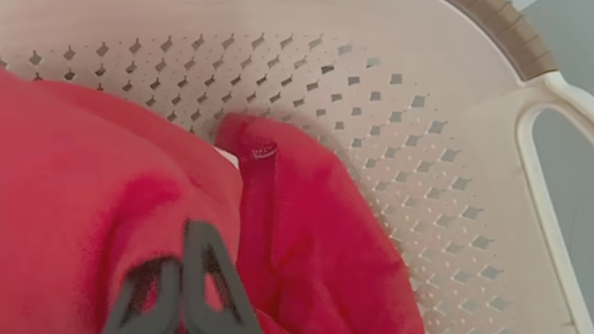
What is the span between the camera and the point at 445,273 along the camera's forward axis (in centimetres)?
22.8

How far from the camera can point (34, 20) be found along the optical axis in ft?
0.56

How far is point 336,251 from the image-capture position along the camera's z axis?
22.4 cm

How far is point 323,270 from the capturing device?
223 mm

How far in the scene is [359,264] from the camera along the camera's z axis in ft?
0.73

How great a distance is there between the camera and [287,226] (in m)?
0.22

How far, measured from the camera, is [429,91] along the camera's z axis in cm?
21.9

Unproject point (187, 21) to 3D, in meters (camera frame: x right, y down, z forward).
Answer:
(-0.038, -0.051, 0.193)

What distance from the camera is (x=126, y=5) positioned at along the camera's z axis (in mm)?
178

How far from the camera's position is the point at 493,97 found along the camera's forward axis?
0.675ft
